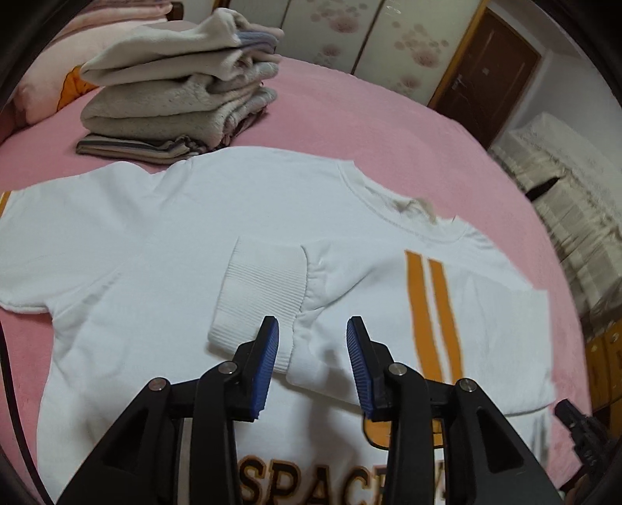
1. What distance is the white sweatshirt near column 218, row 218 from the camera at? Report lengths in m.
0.166
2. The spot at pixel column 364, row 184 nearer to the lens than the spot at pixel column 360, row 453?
no
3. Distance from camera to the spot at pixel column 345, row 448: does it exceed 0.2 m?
no
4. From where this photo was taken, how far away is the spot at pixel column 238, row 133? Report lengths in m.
0.282
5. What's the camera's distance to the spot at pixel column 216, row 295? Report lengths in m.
0.136
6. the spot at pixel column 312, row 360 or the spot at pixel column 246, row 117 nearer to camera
spot at pixel column 312, row 360
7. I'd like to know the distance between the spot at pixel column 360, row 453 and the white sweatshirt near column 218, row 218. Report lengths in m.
0.183
